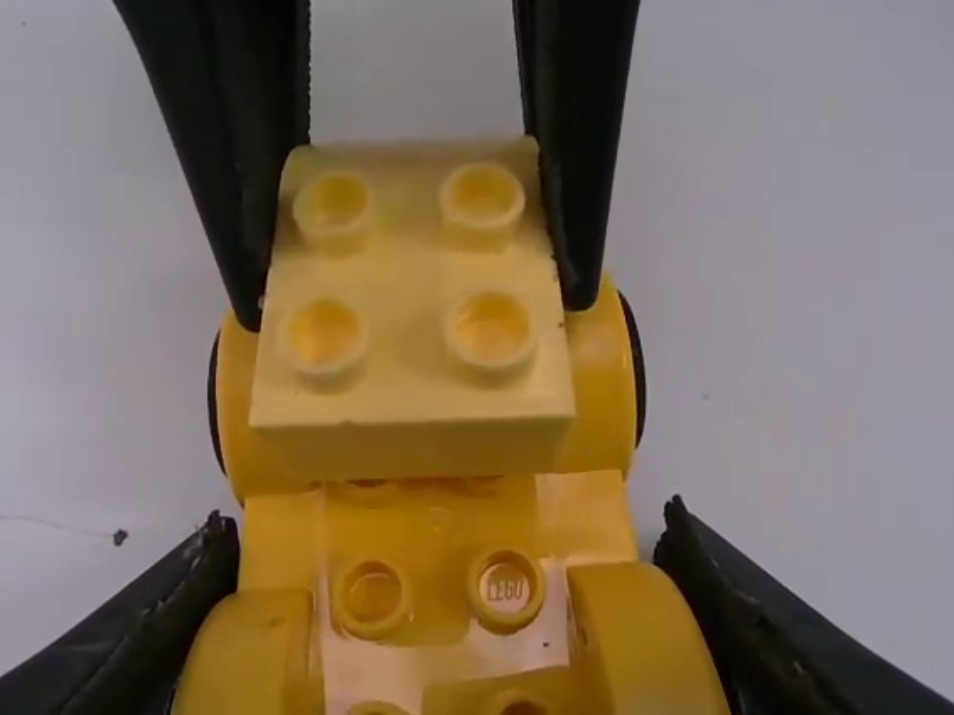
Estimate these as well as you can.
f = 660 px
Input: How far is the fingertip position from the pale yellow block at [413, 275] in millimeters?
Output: 44 mm.
